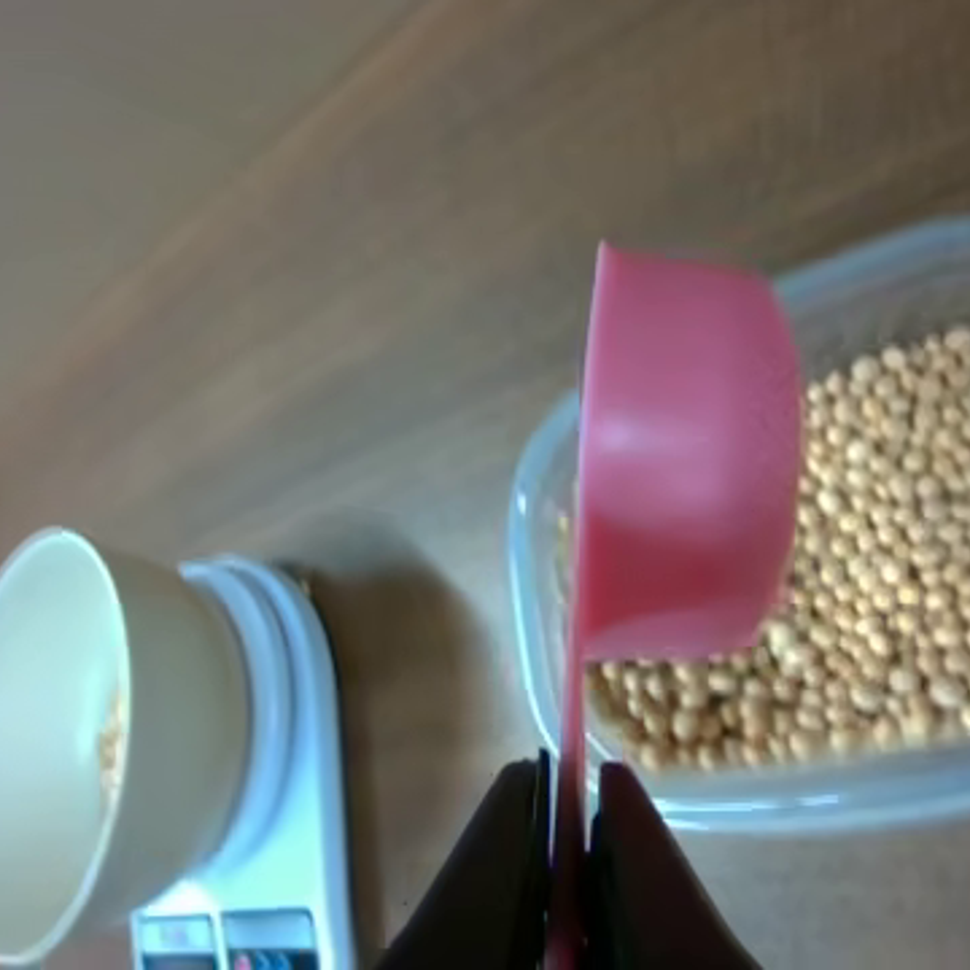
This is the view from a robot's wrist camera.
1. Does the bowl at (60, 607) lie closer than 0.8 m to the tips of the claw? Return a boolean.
True
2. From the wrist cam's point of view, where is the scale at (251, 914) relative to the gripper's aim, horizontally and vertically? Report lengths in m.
The end effector points straight at the scale after shifting 0.136 m to the left and 0.249 m down.
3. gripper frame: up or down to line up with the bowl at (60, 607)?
To aim directly at the bowl at (60, 607), the end effector must shift, in its own frame, down.
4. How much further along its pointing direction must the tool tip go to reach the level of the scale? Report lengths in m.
The forward distance from the fingertips along the gripper's axis to the scale is 0.187 m.
